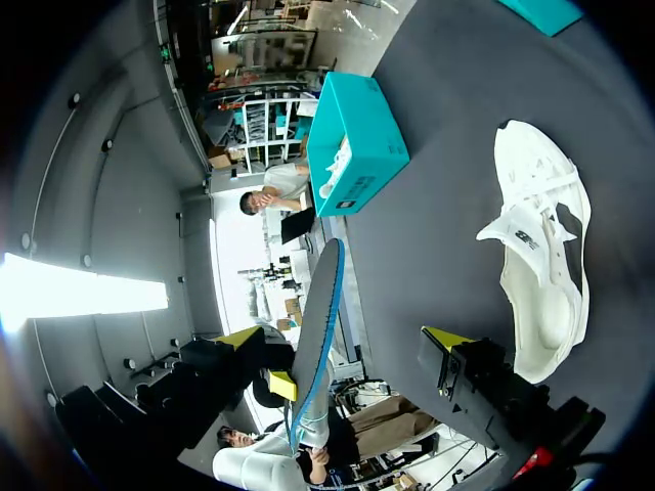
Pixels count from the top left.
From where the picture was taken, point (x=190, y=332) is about 3.69 m away.
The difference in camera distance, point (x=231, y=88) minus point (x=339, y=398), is 0.28 m.
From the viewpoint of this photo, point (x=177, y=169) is 3.31 m away.
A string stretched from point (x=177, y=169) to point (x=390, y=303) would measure 4.93 m.
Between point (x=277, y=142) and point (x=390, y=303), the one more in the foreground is point (x=390, y=303).
